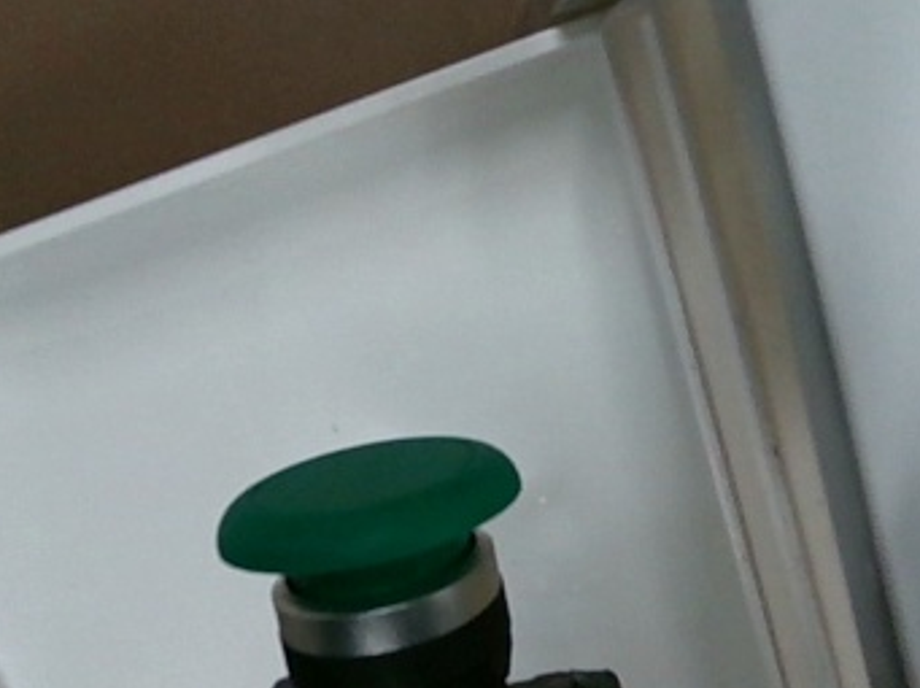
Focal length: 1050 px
Query: What's the biggest dimension of the green-capped button @ column 362, row 524? Report lengths in cm.
Result: Estimated 3.6 centimeters.
